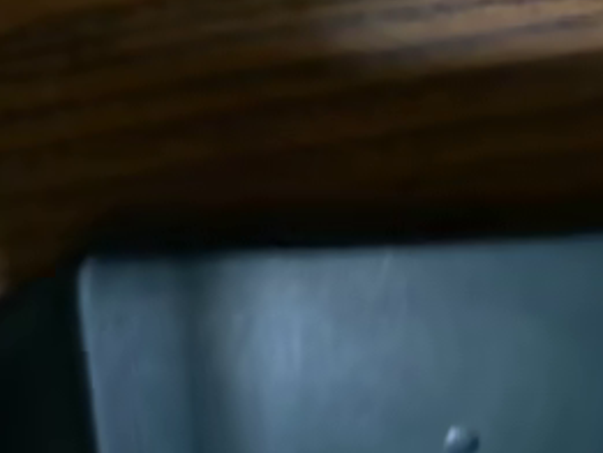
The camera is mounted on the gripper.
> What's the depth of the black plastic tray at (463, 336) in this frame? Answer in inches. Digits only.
6.1
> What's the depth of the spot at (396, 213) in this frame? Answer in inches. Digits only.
5.9
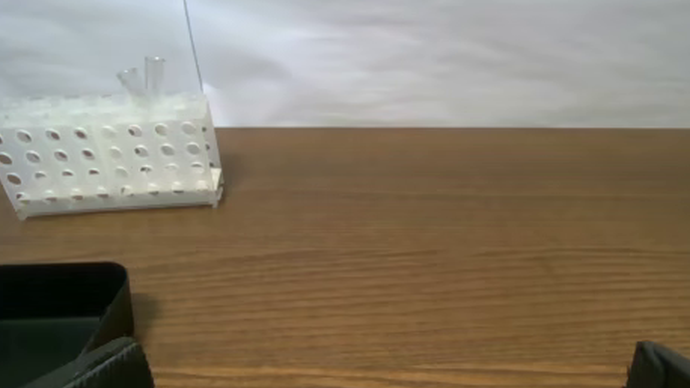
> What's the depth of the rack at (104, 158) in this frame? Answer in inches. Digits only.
18.1
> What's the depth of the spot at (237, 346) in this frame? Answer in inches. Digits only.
12.8
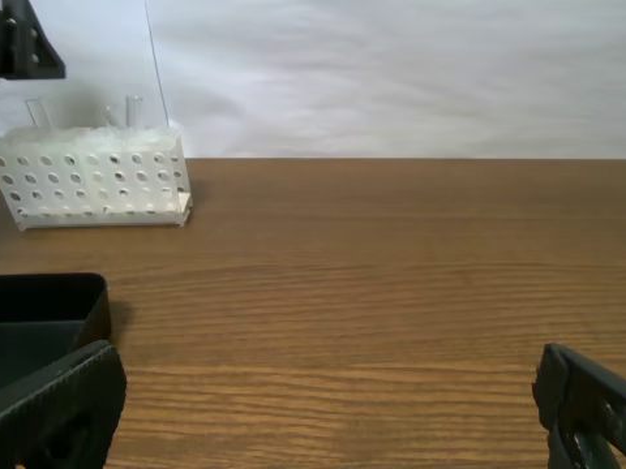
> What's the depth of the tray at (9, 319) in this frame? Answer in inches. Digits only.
13.6
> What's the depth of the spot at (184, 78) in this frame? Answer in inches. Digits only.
22.7
